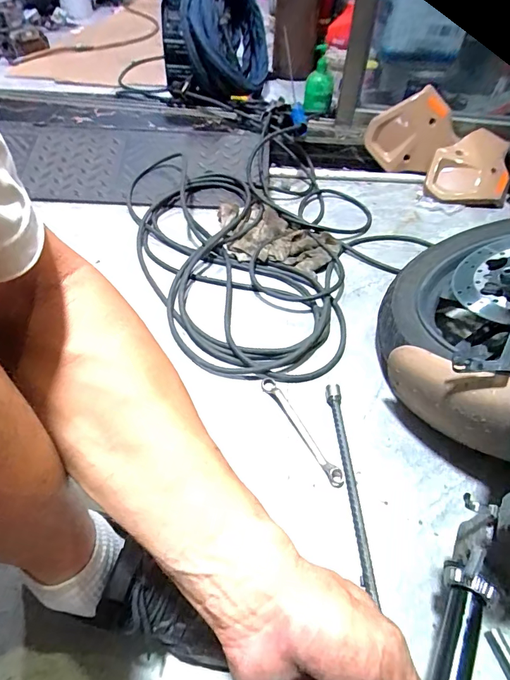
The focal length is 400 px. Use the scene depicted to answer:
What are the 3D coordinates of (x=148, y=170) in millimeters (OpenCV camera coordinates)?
(-263, -418, 977)

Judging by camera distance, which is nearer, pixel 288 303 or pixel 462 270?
pixel 462 270

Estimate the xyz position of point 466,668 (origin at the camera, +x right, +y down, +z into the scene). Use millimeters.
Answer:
(177, 275, 331)

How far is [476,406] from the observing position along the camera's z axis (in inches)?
17.36

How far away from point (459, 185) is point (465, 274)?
56.2 cm

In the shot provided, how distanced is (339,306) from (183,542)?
1.869 ft

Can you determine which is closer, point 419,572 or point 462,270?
point 419,572

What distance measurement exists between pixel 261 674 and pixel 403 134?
1.155m

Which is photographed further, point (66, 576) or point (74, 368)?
point (66, 576)

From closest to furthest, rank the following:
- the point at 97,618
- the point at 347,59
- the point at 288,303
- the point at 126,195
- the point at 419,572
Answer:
the point at 97,618, the point at 419,572, the point at 288,303, the point at 126,195, the point at 347,59

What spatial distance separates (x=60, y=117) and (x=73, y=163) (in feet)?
0.744

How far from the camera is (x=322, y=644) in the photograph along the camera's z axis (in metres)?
0.210

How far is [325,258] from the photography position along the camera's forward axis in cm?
81.0

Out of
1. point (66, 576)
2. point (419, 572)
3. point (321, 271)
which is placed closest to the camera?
point (66, 576)

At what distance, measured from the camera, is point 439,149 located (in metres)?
1.029

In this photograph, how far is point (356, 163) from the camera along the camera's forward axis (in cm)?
114.3

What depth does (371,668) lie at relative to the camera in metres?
0.209

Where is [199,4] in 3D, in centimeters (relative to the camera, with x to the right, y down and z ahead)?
(-14.6, -88.3, 104.1)

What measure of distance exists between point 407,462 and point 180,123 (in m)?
1.014

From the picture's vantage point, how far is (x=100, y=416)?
0.240 meters

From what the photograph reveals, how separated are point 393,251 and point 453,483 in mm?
517

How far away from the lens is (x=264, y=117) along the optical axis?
1085 millimetres

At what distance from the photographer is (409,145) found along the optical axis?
1031 mm
